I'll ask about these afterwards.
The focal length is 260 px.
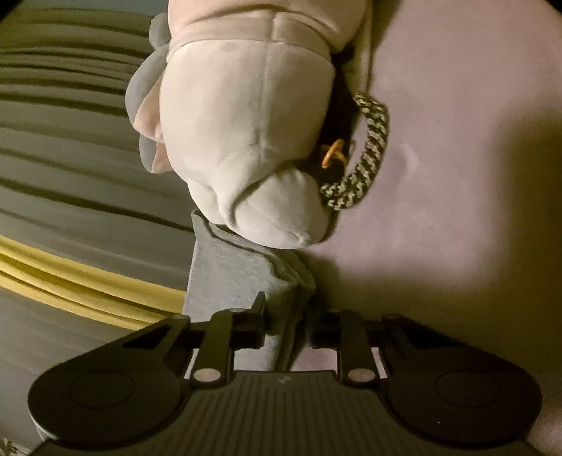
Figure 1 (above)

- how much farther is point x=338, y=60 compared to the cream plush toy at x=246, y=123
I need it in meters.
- 0.04 m
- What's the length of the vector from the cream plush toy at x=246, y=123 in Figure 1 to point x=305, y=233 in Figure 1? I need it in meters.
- 0.07 m
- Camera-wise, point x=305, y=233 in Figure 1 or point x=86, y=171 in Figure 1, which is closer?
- Point x=305, y=233 in Figure 1
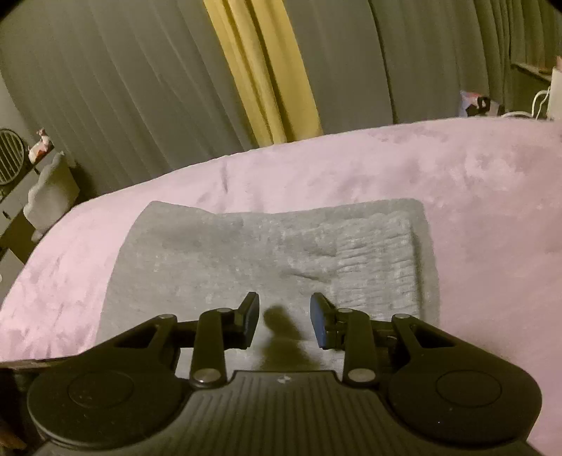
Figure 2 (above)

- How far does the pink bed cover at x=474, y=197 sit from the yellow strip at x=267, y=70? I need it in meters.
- 0.98 m
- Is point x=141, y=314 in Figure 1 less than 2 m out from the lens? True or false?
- True
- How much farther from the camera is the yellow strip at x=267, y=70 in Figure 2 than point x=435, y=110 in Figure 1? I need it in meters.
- 0.83 m
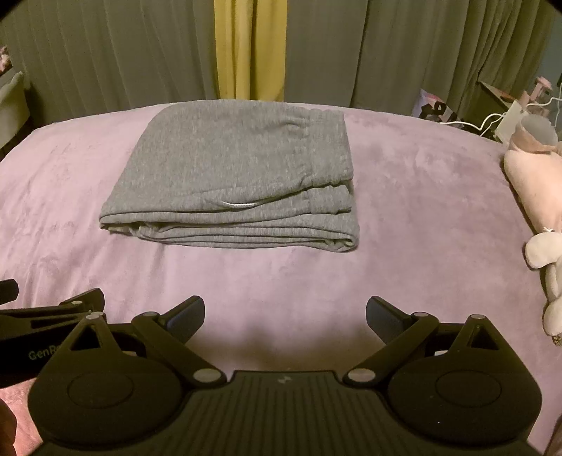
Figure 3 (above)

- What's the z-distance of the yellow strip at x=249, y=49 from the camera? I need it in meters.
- 0.93 m
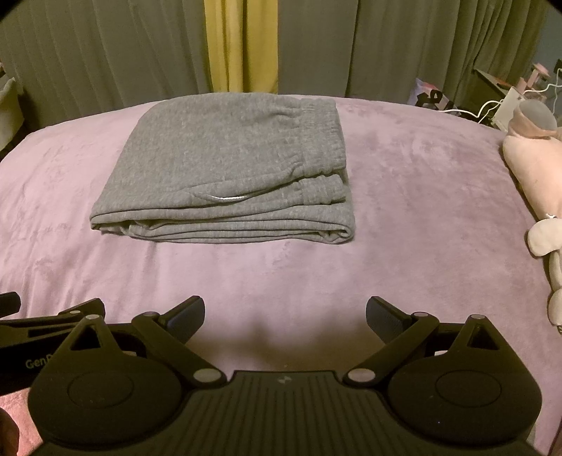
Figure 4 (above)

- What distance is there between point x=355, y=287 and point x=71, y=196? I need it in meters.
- 0.50 m
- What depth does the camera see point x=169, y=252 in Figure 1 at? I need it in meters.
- 1.20 m
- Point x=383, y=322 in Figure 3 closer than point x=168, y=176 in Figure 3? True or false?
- True
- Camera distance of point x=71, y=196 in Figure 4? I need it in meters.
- 0.35 m
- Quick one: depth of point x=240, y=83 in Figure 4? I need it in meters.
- 1.07 m
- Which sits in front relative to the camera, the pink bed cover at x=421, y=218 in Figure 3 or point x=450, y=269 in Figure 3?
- Point x=450, y=269 in Figure 3
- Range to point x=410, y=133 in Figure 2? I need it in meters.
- 0.40 m
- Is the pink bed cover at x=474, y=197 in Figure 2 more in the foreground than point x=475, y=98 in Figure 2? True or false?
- True
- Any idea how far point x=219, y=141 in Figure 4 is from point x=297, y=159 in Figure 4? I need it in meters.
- 0.13 m
